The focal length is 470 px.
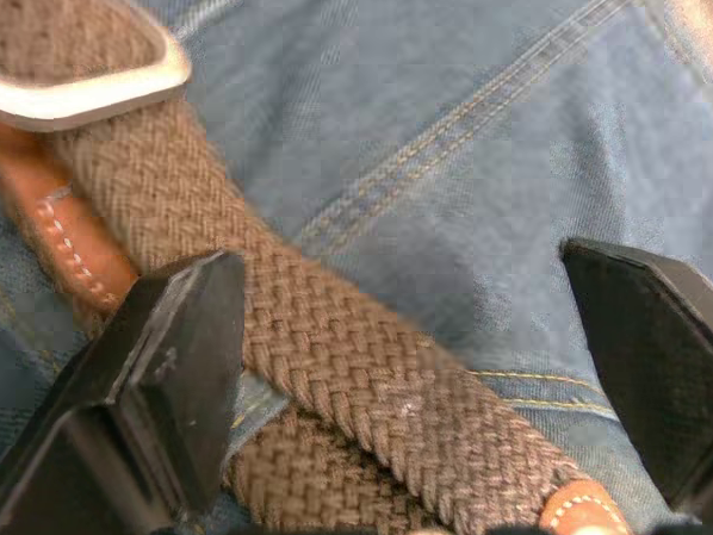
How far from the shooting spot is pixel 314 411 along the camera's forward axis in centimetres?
9.1

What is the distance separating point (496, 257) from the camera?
13.3 centimetres

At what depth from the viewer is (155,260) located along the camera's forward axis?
0.306ft

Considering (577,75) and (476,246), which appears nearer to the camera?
(476,246)

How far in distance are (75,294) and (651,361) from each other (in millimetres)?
104

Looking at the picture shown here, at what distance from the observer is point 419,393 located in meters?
0.10

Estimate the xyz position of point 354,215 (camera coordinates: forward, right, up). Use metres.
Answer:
(0.124, 0.000, 0.014)

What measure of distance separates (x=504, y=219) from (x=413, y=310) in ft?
0.14

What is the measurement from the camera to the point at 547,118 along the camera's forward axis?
0.16 m

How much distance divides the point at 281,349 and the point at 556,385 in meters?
0.07

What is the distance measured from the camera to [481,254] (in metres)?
0.13

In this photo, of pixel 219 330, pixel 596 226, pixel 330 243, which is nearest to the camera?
pixel 219 330

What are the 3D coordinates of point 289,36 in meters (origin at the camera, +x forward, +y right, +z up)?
(0.131, -0.019, 0.065)

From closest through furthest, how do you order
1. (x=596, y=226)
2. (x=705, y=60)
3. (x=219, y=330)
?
(x=219, y=330) → (x=596, y=226) → (x=705, y=60)

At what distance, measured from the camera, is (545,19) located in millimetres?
176

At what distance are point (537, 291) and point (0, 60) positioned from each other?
0.14m

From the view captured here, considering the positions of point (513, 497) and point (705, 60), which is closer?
point (513, 497)

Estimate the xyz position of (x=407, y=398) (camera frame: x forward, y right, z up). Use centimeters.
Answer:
(9.4, 1.0, -2.6)

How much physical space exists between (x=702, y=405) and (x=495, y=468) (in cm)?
4.2

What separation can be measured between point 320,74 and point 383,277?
0.198 feet

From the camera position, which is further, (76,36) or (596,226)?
(596,226)

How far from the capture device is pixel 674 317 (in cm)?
6.5

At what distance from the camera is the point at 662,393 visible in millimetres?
68
